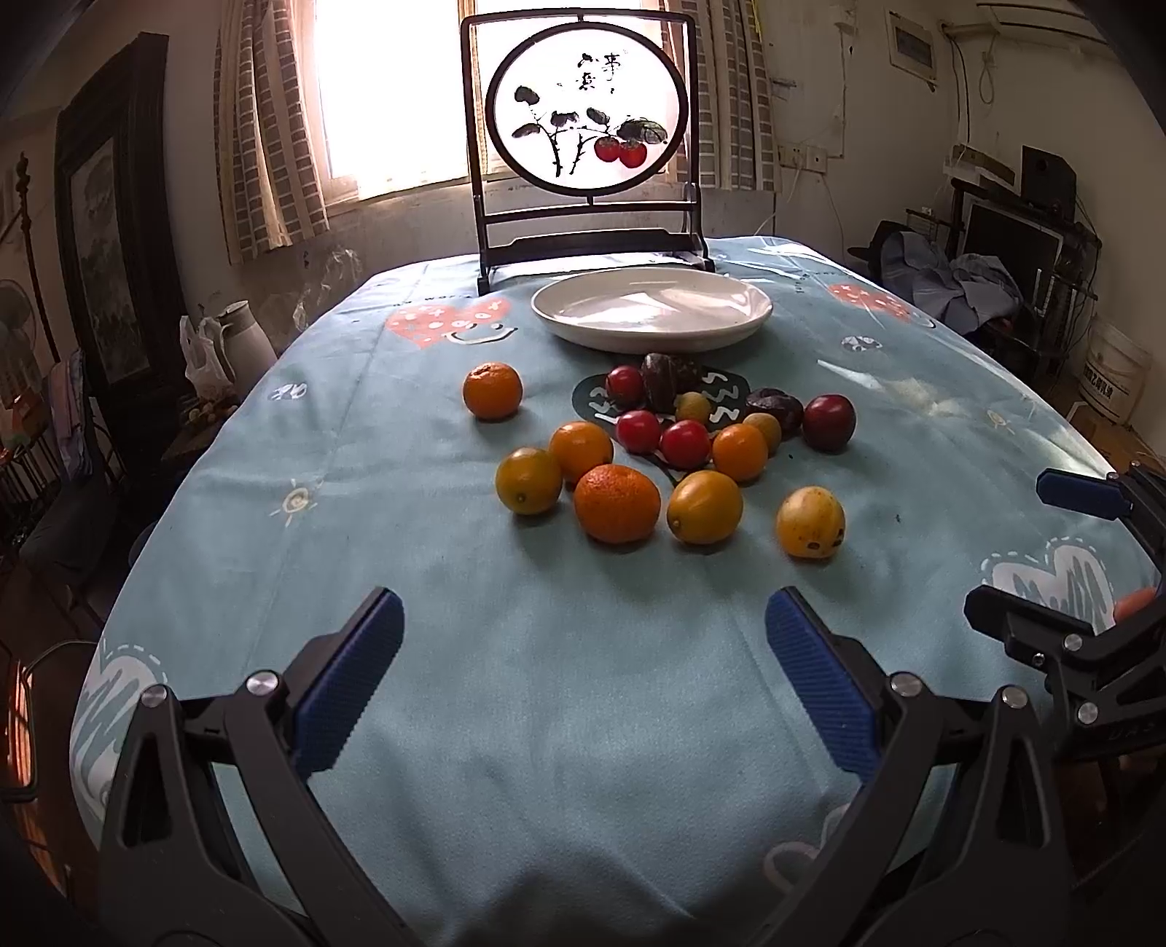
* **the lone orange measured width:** 0.046 m.
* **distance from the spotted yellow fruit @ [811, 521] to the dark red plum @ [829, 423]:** 0.108 m.
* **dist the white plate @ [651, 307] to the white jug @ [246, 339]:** 0.922 m.
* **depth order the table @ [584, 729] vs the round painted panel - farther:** The round painted panel.
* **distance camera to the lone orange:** 0.321 m.
